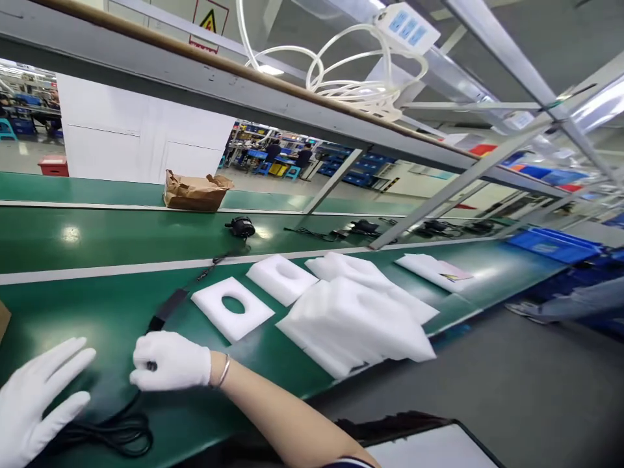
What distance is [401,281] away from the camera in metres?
1.222

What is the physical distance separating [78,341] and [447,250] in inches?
92.08

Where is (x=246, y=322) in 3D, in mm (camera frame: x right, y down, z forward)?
(-126, 261, 452)

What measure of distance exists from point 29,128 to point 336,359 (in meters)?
5.622

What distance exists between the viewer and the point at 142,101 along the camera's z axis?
1057mm

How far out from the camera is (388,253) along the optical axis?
141.7 cm

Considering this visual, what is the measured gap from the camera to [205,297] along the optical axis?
17.31 inches

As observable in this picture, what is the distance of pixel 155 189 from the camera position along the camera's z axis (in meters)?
1.020

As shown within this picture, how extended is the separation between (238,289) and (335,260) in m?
0.404

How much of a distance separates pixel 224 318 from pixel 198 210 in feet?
2.199

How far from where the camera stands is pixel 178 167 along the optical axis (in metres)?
1.555

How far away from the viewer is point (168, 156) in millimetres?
1461

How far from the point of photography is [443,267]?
5.078 feet

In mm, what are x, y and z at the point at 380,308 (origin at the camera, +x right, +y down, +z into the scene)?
(116, 195, 543)

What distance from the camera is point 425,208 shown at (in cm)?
133.5

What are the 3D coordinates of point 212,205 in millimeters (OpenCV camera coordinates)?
(-418, -184, 901)

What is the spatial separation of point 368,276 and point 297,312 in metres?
0.348

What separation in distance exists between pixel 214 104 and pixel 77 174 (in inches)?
62.50
